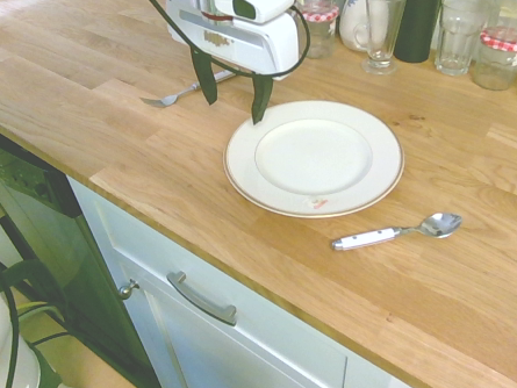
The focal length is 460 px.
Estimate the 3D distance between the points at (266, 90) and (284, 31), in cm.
10.6
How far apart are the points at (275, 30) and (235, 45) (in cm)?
7.6
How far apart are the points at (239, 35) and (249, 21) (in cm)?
4.2
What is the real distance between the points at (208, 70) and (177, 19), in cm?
8.2
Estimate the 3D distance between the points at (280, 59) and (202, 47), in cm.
13.3
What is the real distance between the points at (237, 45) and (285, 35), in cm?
7.2
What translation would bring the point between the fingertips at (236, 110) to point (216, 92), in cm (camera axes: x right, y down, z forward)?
-3.1, -2.8, 1.0
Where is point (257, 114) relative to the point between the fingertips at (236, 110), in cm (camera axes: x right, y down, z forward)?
3.5, 0.7, -4.1
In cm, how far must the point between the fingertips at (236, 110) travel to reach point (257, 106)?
6.2
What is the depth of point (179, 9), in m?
0.608
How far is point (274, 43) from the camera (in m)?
0.533
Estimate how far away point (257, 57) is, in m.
0.569
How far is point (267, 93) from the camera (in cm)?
63.1
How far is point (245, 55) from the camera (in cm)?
57.9
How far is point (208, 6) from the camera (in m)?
0.536
